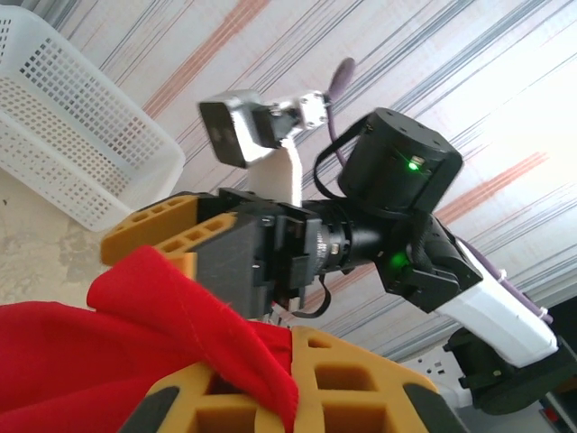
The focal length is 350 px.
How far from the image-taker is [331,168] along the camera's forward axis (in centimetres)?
68.2

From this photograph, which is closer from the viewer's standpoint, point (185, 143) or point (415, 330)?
point (185, 143)

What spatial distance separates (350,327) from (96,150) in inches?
25.71

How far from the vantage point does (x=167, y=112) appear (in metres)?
0.68

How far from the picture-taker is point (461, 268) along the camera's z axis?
0.28 metres

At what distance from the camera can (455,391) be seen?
0.42 m

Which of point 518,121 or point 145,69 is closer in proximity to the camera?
point 518,121

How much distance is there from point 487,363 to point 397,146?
0.34 meters

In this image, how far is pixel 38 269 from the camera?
0.44 m

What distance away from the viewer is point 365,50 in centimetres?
60.0

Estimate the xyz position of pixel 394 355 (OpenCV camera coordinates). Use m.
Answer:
(0.253, 0.327, 0.807)

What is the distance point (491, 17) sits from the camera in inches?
21.96

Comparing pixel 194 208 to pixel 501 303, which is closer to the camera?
pixel 194 208

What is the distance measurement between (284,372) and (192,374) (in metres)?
0.02

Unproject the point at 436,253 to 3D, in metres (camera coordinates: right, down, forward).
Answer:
(0.118, 0.031, 0.273)

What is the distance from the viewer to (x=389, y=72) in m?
0.61

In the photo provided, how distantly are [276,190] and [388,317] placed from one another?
663mm
